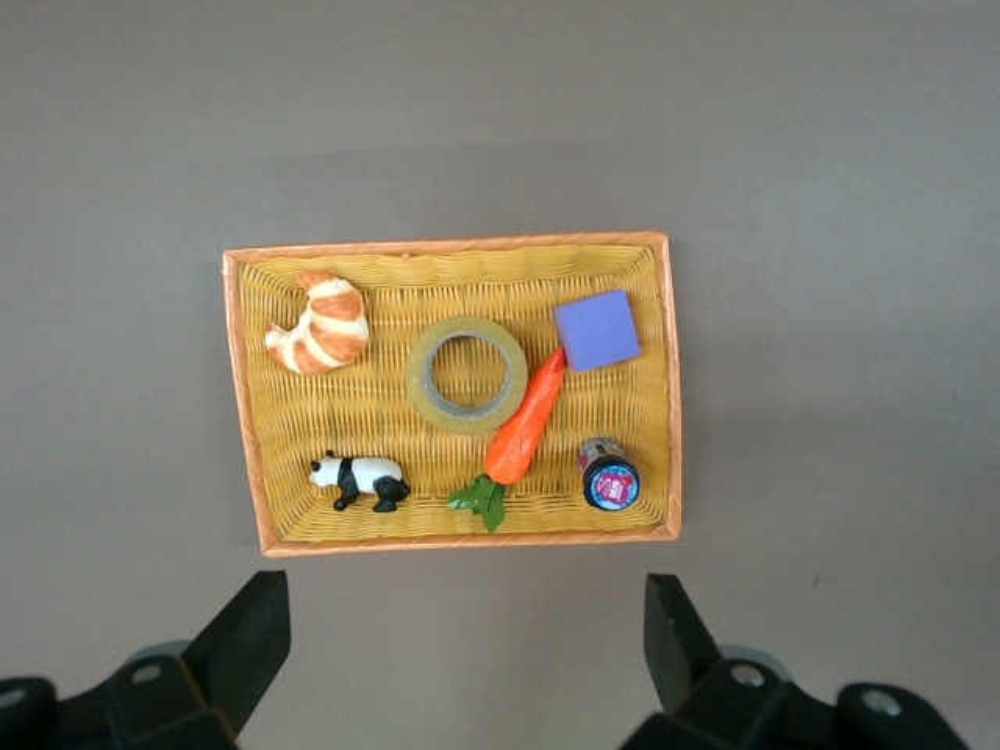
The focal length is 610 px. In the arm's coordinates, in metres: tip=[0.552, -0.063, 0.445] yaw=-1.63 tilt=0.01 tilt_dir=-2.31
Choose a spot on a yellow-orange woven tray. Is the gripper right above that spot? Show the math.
Yellow-orange woven tray: at (250, 391)
Where the gripper would land: (490, 408)
Gap right in the image ≈ -0.219 m
Gap up in the image ≈ 0.022 m
Image right, in the arm's axes = (cos(yaw), sin(yaw)) = (cos(-1.63), sin(-1.63)) = (-0.059, -0.998)
Image up, in the arm's axes = (-sin(yaw), cos(yaw)) = (0.998, -0.059)
Move = gap right × image right + gap up × image up = -0.219 × (-0.059, -0.998) + 0.022 × (0.998, -0.059) = (0.035, 0.217) m
New position = tip + move = (0.552, -0.063) + (0.035, 0.217) = (0.587, 0.154) m
Length of the move = √(0.035² + 0.217²) = 0.220 m
Lined up (within 0.02 m)? 0.220 ≥ 0.02, so no
